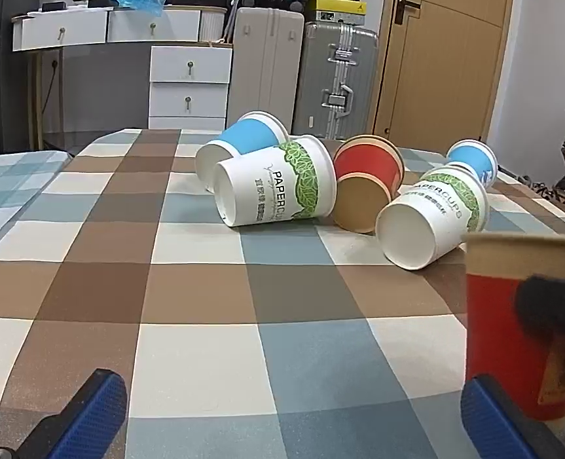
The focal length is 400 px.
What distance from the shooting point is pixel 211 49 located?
1.67m

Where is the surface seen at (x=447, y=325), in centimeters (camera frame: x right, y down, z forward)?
(10.7, 6.1, 24.0)

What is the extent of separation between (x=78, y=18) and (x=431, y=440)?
6.327 ft

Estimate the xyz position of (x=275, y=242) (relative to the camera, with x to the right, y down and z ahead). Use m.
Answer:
(-0.005, 0.010, 0.317)

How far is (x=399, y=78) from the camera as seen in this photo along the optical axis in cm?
252.0

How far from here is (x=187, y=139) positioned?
1.921 ft

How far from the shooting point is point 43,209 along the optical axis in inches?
13.27

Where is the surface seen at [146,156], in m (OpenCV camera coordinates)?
(-0.176, -0.097, 0.499)

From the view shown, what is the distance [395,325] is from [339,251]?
0.09 m

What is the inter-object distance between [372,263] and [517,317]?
0.556 feet

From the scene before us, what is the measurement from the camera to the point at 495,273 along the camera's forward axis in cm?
14.3

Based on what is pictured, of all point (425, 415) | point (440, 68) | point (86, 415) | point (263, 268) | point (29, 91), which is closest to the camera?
point (86, 415)

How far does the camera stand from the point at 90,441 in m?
0.09

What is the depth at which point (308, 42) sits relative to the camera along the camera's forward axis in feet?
5.72

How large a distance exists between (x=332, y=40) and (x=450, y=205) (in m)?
1.70

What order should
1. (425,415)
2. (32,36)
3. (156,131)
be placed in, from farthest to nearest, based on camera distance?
(32,36) > (156,131) > (425,415)

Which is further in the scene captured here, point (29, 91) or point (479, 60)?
point (479, 60)

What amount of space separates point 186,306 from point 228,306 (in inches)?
1.00

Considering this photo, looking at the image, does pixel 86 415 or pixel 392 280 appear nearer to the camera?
pixel 86 415

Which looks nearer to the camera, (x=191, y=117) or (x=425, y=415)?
(x=425, y=415)

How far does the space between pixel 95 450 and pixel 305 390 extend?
4.52 inches

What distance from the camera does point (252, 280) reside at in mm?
266

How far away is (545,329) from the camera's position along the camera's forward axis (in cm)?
12.8
